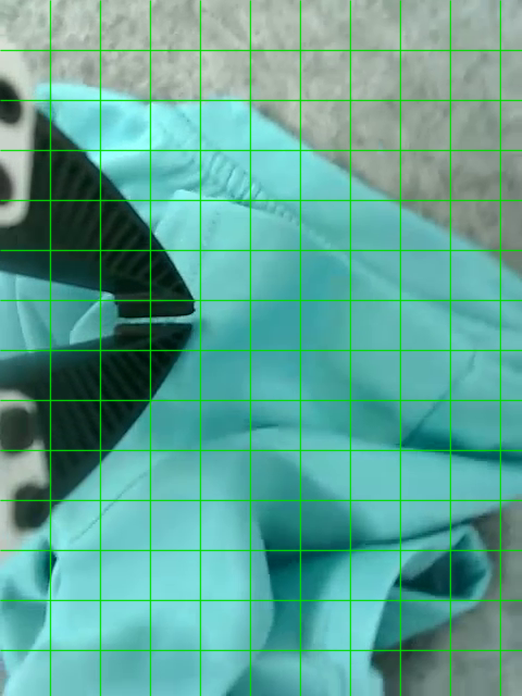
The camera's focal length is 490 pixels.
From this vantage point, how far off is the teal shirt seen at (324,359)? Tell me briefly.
It's 13.2cm away.
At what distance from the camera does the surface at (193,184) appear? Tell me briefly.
14.9cm or so.
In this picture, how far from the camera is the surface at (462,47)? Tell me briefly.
Around 13.6cm.
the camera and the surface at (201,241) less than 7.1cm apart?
no
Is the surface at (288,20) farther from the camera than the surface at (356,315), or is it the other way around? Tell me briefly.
The surface at (288,20) is more distant.
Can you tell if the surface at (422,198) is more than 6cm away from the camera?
yes
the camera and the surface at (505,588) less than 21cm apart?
yes
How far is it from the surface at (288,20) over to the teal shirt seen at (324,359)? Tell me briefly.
It's about 10.9cm.
